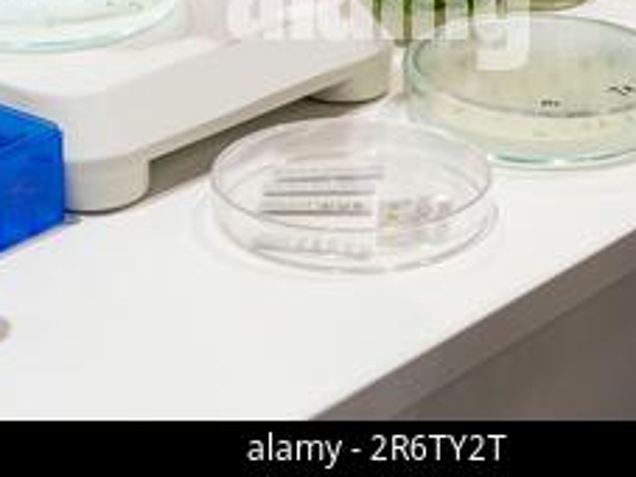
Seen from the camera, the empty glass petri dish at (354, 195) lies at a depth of 41.1 inches.
